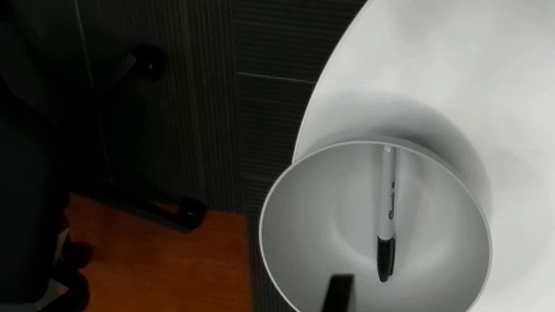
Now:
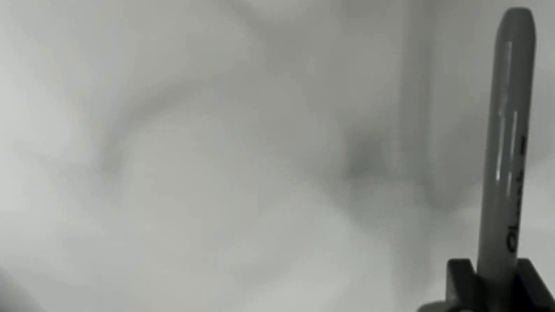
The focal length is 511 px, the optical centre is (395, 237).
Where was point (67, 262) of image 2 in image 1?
[508, 139]
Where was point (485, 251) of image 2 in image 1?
moved
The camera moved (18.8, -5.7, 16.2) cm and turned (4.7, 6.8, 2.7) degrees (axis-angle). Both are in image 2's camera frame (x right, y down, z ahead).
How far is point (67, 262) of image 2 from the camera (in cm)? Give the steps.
In image 1: (508, 139)
Lens distortion: small
Corrected for the turn = (508, 139) rotated by (-4.7, -6.8, -2.7) degrees = (441, 180)
Parallax in x = 441 - 67 = 374 px
Pixels from centre = 441 - 395 = 46 px
Depth = (focal length * move right - pixels from centre * move ahead) / parallax = (511 * 18.8 - 46 * 16.2) / 374 = (9606.8 - 745.2) / 374 = 8861.6 / 374 = 23.7 cm
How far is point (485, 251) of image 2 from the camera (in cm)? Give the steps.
In image 1: it moved, so can't triangulate
Depth by eye ≈ 15.1 cm
